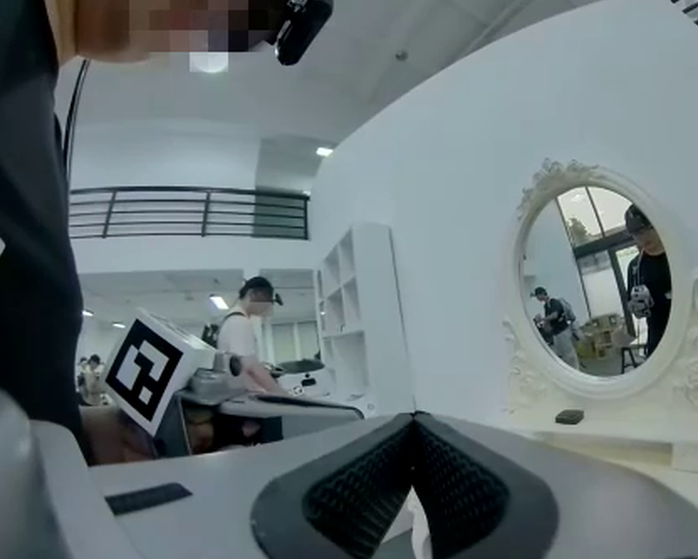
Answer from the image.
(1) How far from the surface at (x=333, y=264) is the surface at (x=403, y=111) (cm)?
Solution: 116.6 centimetres
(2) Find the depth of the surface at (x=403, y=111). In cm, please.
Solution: 146.9 centimetres
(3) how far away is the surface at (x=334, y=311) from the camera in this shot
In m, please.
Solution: 1.942 metres
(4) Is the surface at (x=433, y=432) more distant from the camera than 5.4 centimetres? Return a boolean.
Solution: true
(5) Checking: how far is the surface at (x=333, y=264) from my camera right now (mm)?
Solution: 1895 millimetres
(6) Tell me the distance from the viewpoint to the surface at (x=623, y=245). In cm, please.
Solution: 42.1 centimetres
